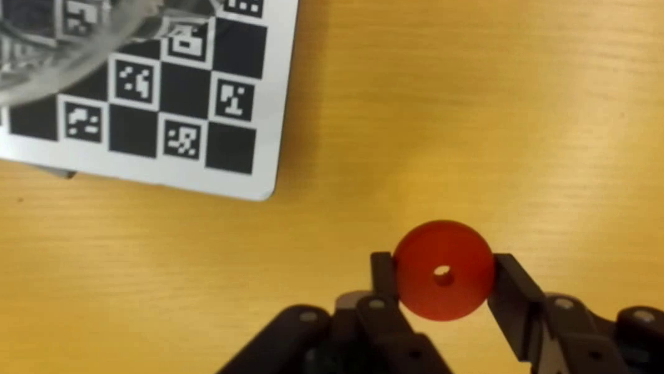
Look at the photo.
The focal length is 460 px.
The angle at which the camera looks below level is 71°.
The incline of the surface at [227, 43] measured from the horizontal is 4°.
